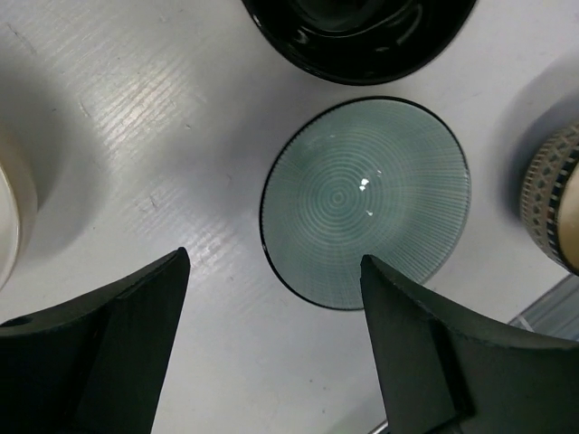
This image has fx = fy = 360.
Operator: Robot, how far forward along the tool axis is the black bowl at 357,36 from your fingertips (cm)? No need to be exact. Just the number.
Robot: 11
Operator: Advance the TCP 9 cm along its approach direction: would it remain short of the pale teal bowl at 366,203? (yes/no)
Robot: No
Operator: How far does the black bowl at 357,36 sit to either side of the jaws (cm)? No need to be exact.
Robot: right by 4
Operator: Please report the left/right offset of the pale teal bowl at 366,203 from the gripper. Measure in cm. No need to be exact.
Robot: right by 5
